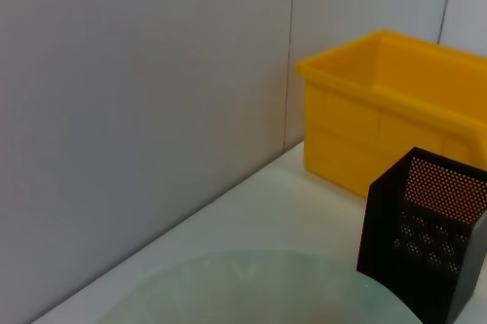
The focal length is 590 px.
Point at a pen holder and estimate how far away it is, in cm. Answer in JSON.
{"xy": [414, 211], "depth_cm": 39.0}
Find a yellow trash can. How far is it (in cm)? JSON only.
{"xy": [474, 98], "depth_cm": 58.5}
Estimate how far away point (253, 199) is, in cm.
58.3
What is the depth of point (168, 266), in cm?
49.9
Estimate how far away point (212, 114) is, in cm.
53.9
